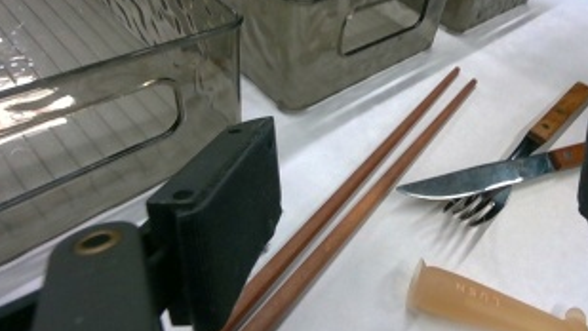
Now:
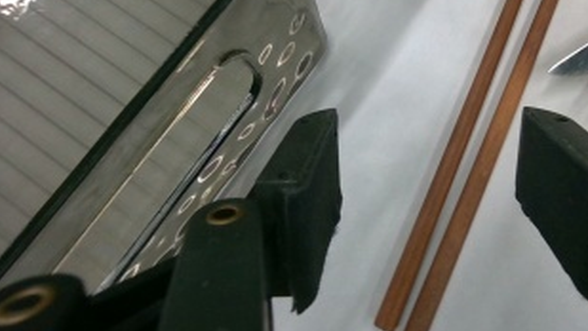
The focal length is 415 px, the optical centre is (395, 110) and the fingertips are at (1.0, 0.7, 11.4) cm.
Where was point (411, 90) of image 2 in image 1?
[292, 185]
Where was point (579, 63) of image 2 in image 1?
[420, 189]
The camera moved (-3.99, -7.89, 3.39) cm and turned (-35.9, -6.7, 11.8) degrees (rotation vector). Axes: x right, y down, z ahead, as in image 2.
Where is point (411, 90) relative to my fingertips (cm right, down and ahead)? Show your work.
In image 1: (292, 185)
Lens distortion: small
Without the rotation = (292, 185) rotated by (35.9, 6.7, -11.8) degrees = (328, -70)
Parallax in y = -70 - 90 = -160 px
Pixels from centre = -70 - 110 = -180 px
Depth = (focal length · move down - pixels from centre · move ahead) / parallax = (415 · (-7.89) - (-180) · 3.39) / (-160) = (-3274.35 - (-610.2)) / (-160) = -2664.15 / (-160) = 16.7 cm
Right of the camera = (x - centre x) · depth / focal length = (411 - 395) · 16.7 / 415 = 0.6 cm
Down from the camera = (y - centre y) · depth / focal length = (90 - 110) · 16.7 / 415 = -0.8 cm
From the fingertips = (right, down, depth) - fingertips = (0.6, -0.8, 16.7) - (1.0, 0.7, 11.4) = (-0.4, -1.5, 5.3) cm
Between the fingers? no
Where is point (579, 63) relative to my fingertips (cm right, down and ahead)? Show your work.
In image 1: (420, 189)
Lens distortion: small
Without the rotation = (420, 189) rotated by (35.9, 6.7, -11.8) degrees = (463, -98)
Parallax in y = -98 - 63 = -161 px
Pixels from centre = -98 - 110 = -208 px
Depth = (focal length · move down - pixels from centre · move ahead) / parallax = (415 · (-7.89) - (-208) · 3.39) / (-161) = (-3274.35 - (-705.12)) / (-161) = -2569.23 / (-161) = 16.0 cm
Right of the camera = (x - centre x) · depth / focal length = (579 - 395) · 16.0 / 415 = 7.1 cm
Down from the camera = (y - centre y) · depth / focal length = (63 - 110) · 16.0 / 415 = -1.8 cm
From the fingertips = (right, down, depth) - fingertips = (7.1, -1.8, 16.0) - (1.0, 0.7, 11.4) = (6.1, -2.5, 4.6) cm
Between the fingers? no
